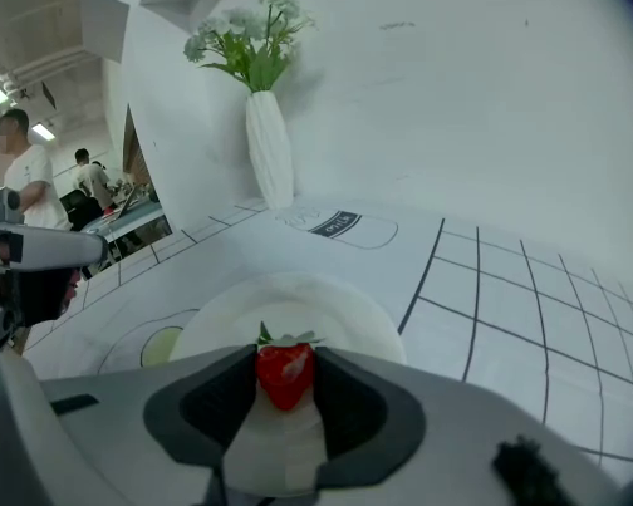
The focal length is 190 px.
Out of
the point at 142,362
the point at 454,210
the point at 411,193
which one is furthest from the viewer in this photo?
the point at 411,193

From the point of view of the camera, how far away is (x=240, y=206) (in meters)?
0.405

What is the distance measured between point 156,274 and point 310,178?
0.339 metres

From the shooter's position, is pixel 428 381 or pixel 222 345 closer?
pixel 428 381

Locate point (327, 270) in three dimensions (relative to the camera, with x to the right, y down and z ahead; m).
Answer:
(0.011, 0.018, 0.193)

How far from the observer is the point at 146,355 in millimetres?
108

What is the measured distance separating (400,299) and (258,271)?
143mm

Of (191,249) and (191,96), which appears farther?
(191,96)

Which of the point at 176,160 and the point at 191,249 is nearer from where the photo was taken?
the point at 191,249

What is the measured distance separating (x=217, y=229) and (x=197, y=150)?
0.394 meters

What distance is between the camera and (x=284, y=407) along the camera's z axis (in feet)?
0.282

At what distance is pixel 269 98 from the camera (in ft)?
0.837

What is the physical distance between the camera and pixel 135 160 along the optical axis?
5.684 feet

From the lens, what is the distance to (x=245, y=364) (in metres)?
0.087

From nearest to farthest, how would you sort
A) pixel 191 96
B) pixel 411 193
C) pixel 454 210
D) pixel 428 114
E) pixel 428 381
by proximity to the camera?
pixel 428 381, pixel 428 114, pixel 454 210, pixel 411 193, pixel 191 96

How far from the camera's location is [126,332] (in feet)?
0.406

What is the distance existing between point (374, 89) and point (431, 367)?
1.128ft

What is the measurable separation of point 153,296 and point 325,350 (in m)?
0.204

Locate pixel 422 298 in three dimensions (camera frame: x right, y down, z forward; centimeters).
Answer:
(9.0, 3.7, 15.1)

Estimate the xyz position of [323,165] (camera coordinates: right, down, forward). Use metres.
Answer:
(0.017, -0.174, 0.359)

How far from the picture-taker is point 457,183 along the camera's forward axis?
0.795 ft

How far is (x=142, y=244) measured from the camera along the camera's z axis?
2.167 metres

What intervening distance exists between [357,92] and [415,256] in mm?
265
